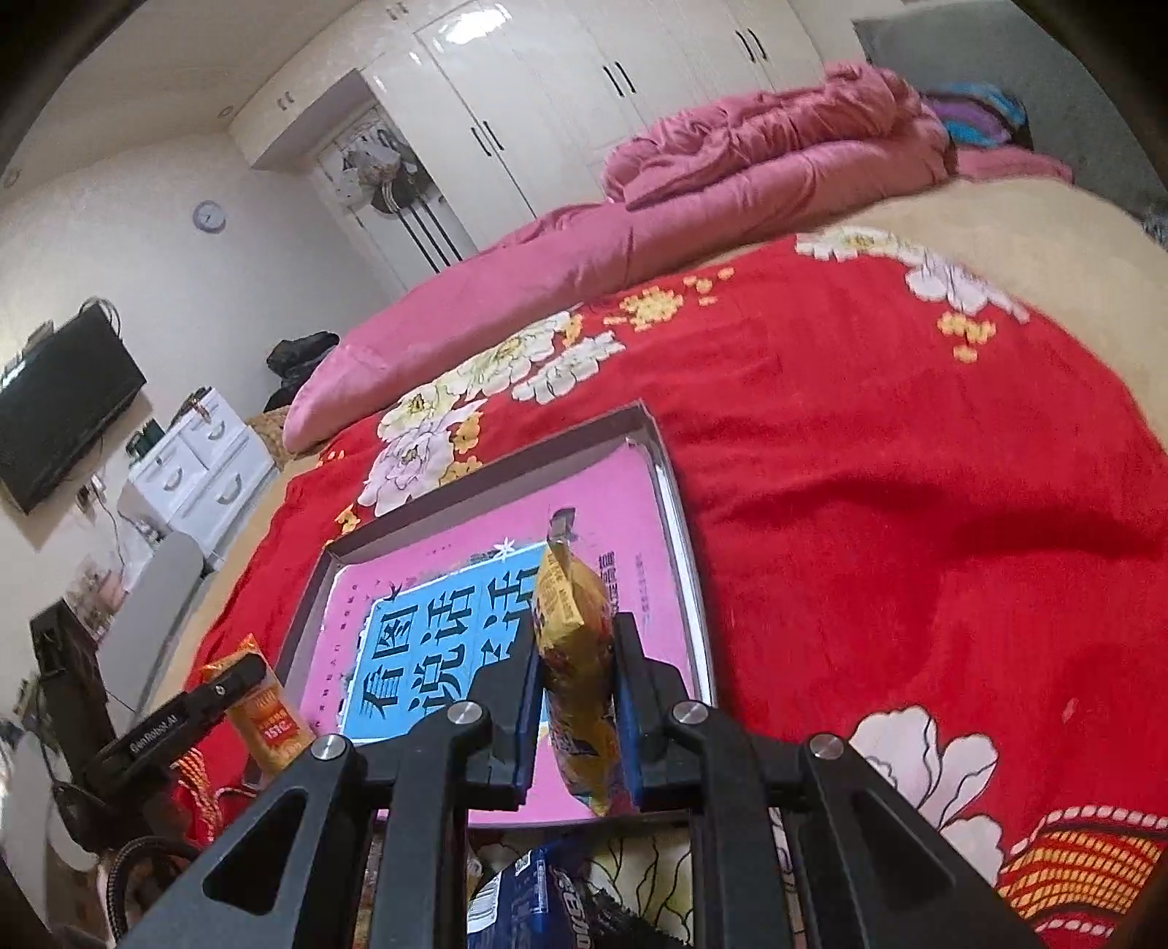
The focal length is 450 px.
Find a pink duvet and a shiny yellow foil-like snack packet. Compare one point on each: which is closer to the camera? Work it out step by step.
Pink duvet: pixel (569, 248), depth ≈ 57.0 cm
Shiny yellow foil-like snack packet: pixel (574, 617), depth ≈ 9.1 cm
Depths: 9.1 < 57.0
Closer to the camera: shiny yellow foil-like snack packet
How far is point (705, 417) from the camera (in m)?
0.26
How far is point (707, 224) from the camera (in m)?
0.50
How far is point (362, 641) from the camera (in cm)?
28.9
